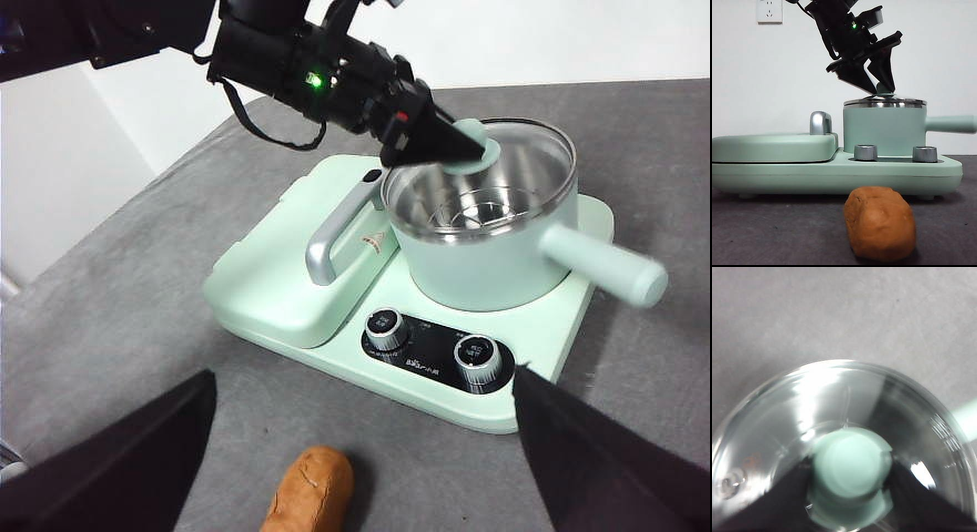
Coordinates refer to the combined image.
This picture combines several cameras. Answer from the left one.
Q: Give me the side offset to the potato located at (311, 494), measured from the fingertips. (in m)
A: left by 0.039 meters
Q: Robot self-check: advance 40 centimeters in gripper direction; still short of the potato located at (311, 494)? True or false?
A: false
